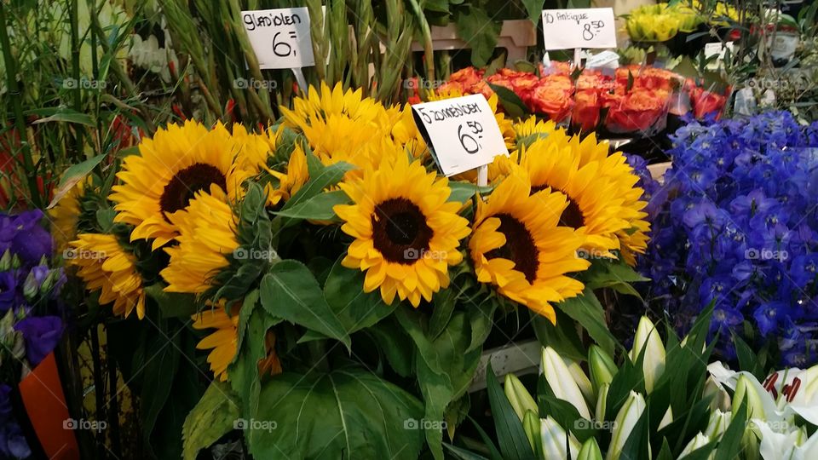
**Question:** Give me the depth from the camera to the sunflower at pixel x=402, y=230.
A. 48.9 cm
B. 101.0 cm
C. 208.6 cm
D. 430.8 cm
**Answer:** B

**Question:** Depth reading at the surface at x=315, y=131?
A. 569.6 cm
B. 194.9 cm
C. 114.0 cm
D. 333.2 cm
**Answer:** C

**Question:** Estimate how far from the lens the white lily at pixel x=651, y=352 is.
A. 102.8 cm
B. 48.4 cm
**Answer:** A

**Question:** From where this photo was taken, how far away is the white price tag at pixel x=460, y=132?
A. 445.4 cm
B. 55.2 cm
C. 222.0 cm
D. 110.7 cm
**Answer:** D

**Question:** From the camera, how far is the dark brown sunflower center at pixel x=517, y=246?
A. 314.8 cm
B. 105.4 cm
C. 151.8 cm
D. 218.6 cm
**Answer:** B

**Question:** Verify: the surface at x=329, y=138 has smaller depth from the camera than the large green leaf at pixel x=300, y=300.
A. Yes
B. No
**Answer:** B

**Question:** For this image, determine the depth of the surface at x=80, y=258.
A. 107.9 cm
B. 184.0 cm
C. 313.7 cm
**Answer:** A

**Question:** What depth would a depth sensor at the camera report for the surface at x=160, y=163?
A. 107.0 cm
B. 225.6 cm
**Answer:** A

